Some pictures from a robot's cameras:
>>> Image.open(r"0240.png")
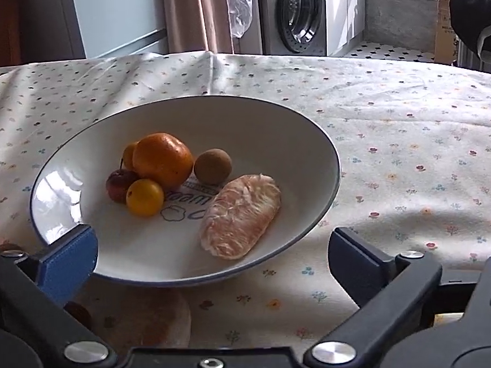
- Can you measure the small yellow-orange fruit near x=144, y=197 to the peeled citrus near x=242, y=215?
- A straight line from the small yellow-orange fruit near x=144, y=197 to the peeled citrus near x=242, y=215 would be 68 millimeters long.
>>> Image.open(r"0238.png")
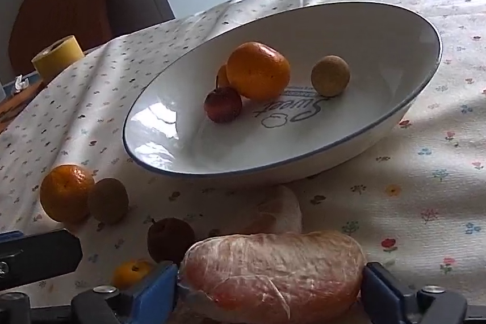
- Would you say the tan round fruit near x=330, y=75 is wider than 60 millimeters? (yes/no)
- No
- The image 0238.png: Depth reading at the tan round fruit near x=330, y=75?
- Seen from the camera, the tan round fruit near x=330, y=75 lies at a depth of 263 millimeters.
